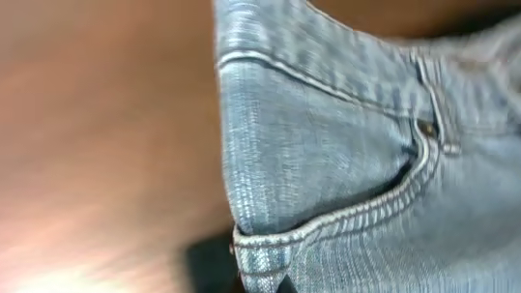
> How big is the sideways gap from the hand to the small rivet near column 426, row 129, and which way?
Maybe 15.3 centimeters to the right.
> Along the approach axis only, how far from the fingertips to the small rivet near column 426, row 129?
Approx. 20.3 centimeters.
